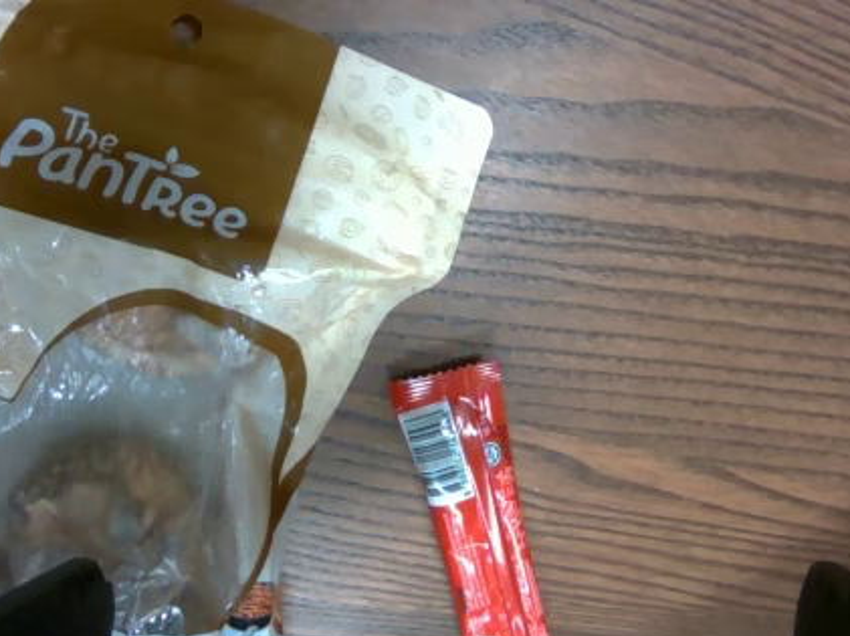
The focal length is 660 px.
Which direction, left or right, should a viewer glance to move from the small red sachet at pixel <451, 406> over to the beige plastic snack pouch at pixel <136, 190> in this picture?
left
If the beige plastic snack pouch at pixel <136, 190> tows the small red sachet at pixel <451, 406> behind it, which way is the pair heading in the image, left or right?
left
